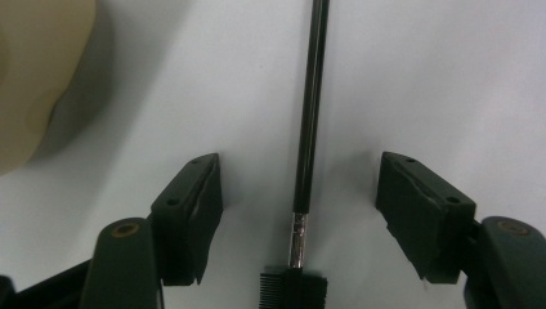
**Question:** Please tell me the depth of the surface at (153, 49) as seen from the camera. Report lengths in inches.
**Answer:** 4.0 in

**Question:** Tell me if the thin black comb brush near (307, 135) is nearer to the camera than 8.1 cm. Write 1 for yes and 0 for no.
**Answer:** 0

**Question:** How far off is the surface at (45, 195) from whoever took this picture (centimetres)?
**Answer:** 10.5 cm

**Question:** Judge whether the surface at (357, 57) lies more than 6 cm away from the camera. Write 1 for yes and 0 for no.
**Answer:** 1

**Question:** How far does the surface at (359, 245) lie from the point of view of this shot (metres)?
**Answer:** 0.109 m

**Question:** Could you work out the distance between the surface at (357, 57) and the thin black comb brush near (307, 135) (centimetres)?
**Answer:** 3.5 cm

